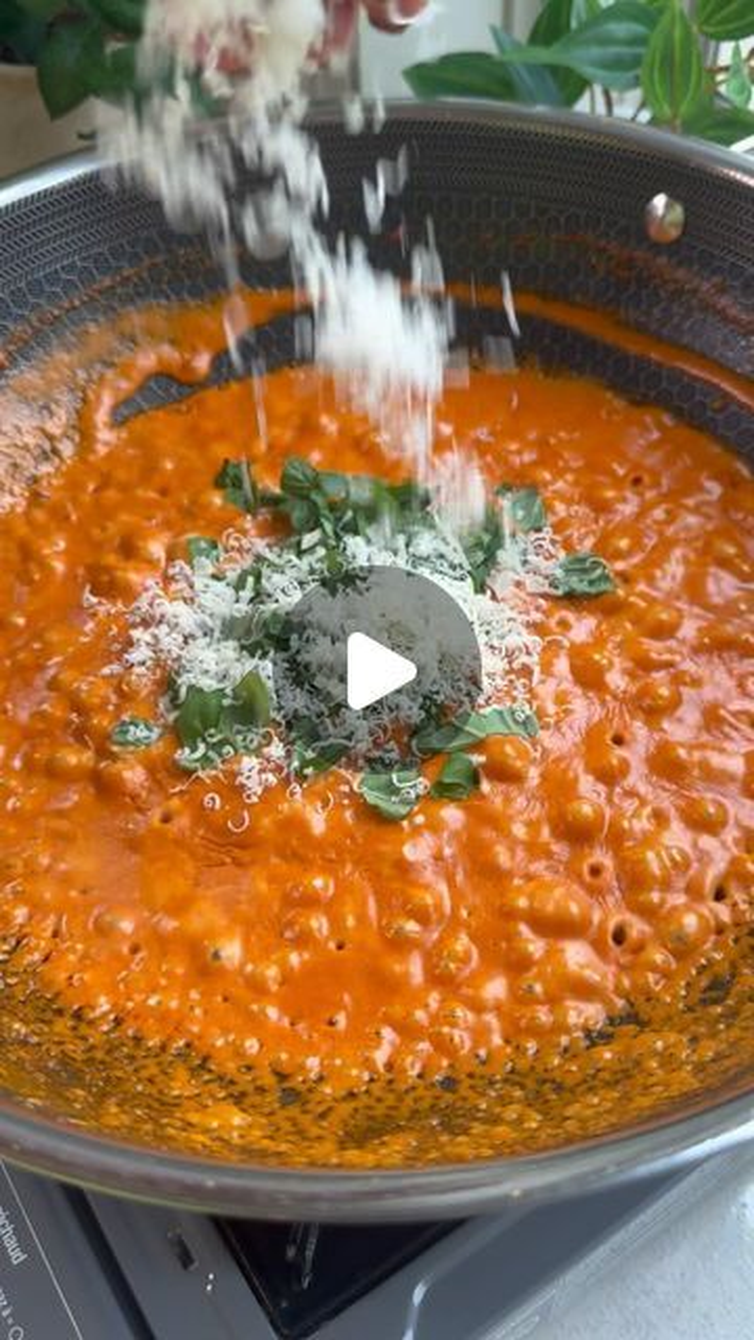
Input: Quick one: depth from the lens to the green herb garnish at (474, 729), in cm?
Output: Roughly 73.5cm.
